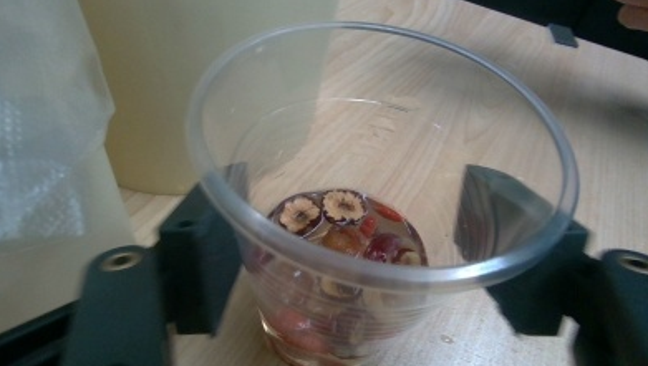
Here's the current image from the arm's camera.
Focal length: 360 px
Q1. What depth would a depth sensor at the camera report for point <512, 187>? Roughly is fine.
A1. 8 cm

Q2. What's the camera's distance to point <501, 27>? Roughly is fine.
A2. 36 cm

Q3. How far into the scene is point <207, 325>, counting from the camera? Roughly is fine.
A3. 7 cm

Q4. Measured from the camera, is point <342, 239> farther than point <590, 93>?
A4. No

